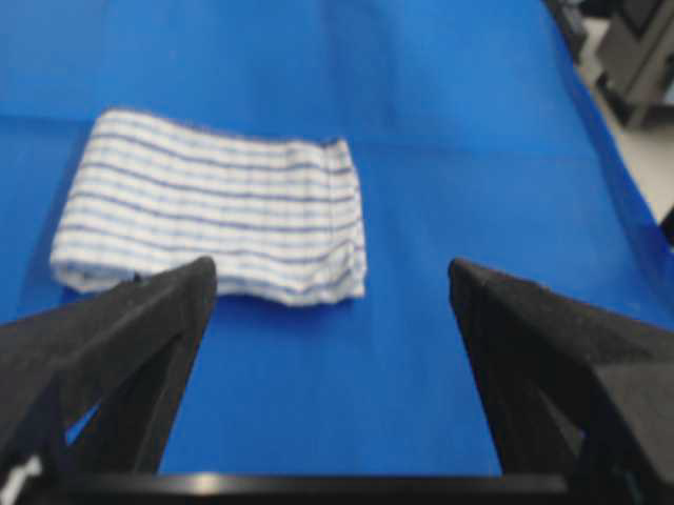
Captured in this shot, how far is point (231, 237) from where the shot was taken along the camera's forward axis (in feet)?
1.35

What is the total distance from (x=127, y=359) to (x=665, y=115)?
6.956 ft

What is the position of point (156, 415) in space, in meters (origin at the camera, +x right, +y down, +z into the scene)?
(-0.033, 0.032, 0.130)

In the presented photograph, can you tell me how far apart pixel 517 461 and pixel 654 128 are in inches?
79.05

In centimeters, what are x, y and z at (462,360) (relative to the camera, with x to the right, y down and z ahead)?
(7.9, 6.5, 38.6)

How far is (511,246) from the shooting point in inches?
17.74

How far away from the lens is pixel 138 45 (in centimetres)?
53.1

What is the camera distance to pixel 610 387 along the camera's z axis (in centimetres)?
8.9

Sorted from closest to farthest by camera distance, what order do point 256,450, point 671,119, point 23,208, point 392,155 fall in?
1. point 256,450
2. point 23,208
3. point 392,155
4. point 671,119

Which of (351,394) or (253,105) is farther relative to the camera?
(253,105)

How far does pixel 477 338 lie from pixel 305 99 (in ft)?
1.32

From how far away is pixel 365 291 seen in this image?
0.41 metres

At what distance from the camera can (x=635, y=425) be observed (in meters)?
0.09

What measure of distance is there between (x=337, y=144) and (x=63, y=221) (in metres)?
0.19

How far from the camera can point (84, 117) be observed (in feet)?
1.54

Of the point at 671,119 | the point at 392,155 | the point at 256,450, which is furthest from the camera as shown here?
the point at 671,119

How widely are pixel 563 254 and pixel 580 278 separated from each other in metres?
0.02

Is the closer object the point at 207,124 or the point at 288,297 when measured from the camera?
the point at 288,297

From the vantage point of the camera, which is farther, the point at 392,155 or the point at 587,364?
the point at 392,155

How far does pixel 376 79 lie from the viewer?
0.55m

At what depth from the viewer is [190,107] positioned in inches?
19.38

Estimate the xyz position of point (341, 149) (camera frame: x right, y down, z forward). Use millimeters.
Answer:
(11, -68, 464)
